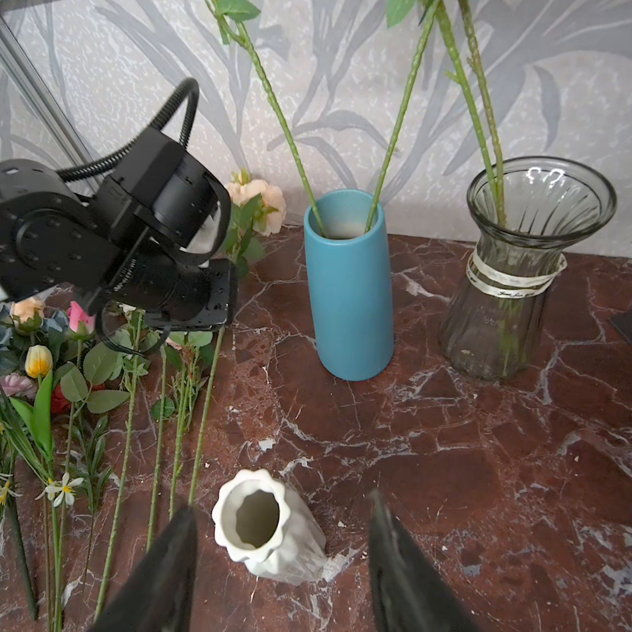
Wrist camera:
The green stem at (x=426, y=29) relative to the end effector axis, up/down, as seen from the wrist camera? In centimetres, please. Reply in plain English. Target offset 14.6 cm up.
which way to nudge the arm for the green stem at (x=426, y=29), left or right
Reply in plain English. Hmm, right.
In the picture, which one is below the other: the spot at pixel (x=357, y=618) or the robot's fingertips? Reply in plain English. The spot at pixel (x=357, y=618) appears below the robot's fingertips in the picture.
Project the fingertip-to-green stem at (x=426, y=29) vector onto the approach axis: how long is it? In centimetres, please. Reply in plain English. 24.4 cm ahead.
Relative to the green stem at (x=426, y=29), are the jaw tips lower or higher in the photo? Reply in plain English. In the photo, the jaw tips appear lower than the green stem at (x=426, y=29).
